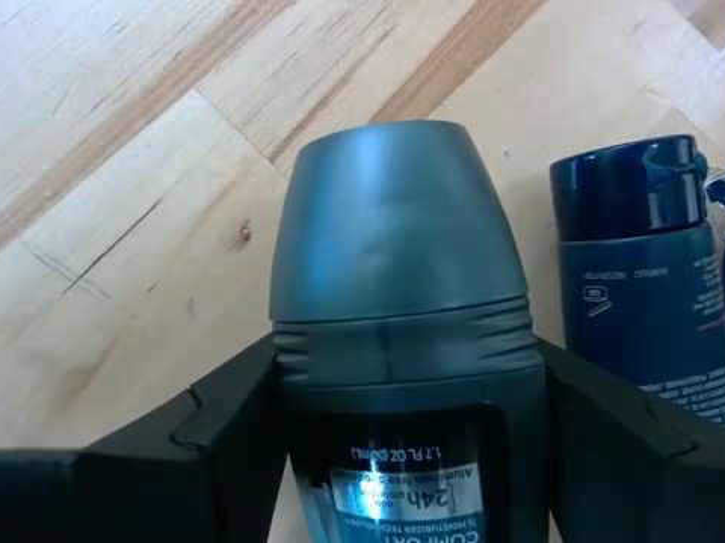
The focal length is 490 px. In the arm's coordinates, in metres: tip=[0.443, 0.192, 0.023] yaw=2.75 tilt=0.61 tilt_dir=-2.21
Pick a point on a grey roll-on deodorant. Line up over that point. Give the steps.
Grey roll-on deodorant: at (394, 257)
Where the gripper would land: (404, 360)
Offset right in the picture: about -0.010 m
Offset up in the picture: about 0.013 m
Picture right, in the arm's axes = (cos(yaw), sin(yaw)) = (cos(2.75), sin(2.75)) = (-0.924, 0.382)
Picture up, in the arm's axes = (-sin(yaw), cos(yaw)) = (-0.382, -0.924)
Move = offset right * picture right + offset up * picture up = -0.010 * (-0.924, 0.382) + 0.013 * (-0.382, -0.924) = (0.004, -0.016) m
Goal = tip + move = (0.443, 0.192) + (0.004, -0.016) = (0.447, 0.176) m
Length of the move = sqrt(0.004^2 + (-0.016)^2) = 0.016 m
Lined up already (within 0.02 m)? 0.016 < 0.02, so yes
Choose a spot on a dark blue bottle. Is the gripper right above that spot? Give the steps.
Dark blue bottle: at (635, 257)
Where the gripper would land: (404, 360)
Offset right in the picture: about 0.038 m
Offset up in the picture: about 0.018 m
Picture right, in the arm's axes = (cos(yaw), sin(yaw)) = (cos(2.75), sin(2.75)) = (-0.924, 0.382)
Picture up, in the arm's axes = (-sin(yaw), cos(yaw)) = (-0.382, -0.924)
Move = offset right * picture right + offset up * picture up = 0.038 * (-0.924, 0.382) + 0.018 * (-0.382, -0.924) = (-0.042, -0.002) m
Goal = tip + move = (0.443, 0.192) + (-0.042, -0.002) = (0.401, 0.190) m
Length of the move = sqrt((-0.042)^2 + (-0.002)^2) = 0.042 m
Lined up (within 0.02 m)? 0.042 >= 0.02, so no
